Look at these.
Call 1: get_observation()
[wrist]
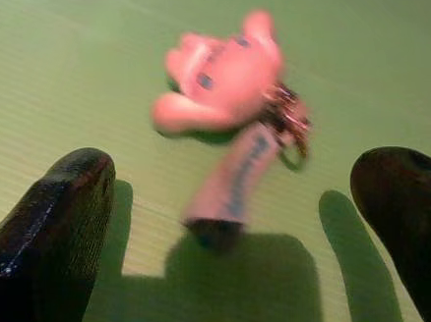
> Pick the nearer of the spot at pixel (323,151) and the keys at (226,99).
the keys at (226,99)
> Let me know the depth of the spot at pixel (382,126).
approx. 0.154 m
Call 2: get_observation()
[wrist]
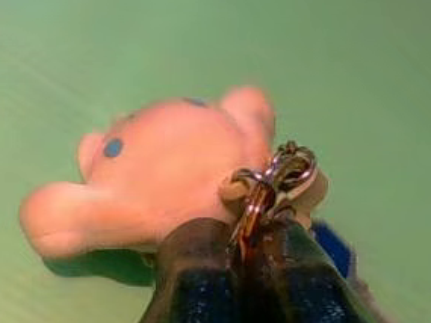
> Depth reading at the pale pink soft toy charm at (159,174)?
approx. 0.116 m
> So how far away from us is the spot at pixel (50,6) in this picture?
approx. 0.149 m
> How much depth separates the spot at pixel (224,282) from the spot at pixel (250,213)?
approx. 0.032 m
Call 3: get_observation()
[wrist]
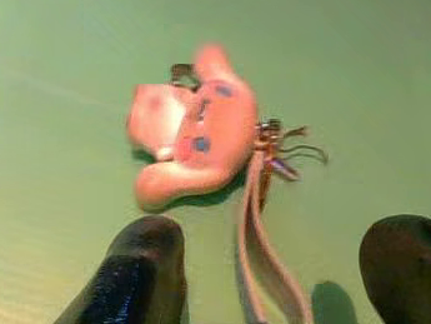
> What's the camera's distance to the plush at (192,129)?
approx. 0.143 m
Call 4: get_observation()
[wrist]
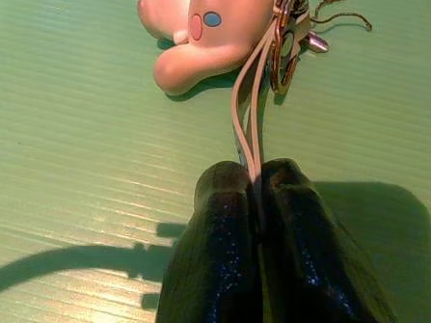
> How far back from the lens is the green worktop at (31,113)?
approx. 0.128 m
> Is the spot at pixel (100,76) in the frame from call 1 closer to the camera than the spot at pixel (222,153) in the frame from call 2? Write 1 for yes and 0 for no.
0
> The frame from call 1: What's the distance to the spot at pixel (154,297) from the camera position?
approx. 0.108 m
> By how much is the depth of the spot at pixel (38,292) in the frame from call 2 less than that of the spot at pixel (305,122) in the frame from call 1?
0.022 m
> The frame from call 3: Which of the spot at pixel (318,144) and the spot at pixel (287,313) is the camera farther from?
the spot at pixel (318,144)
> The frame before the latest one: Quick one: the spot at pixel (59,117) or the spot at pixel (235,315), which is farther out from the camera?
the spot at pixel (59,117)
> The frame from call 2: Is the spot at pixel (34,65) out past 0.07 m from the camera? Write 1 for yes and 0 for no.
1
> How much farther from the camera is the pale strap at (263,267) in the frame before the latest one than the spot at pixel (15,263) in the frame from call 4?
0.025 m
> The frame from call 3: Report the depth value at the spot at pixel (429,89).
approx. 0.207 m
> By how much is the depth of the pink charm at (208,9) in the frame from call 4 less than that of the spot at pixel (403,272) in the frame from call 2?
0.021 m
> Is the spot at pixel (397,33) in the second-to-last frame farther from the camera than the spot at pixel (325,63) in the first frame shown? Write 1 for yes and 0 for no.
1
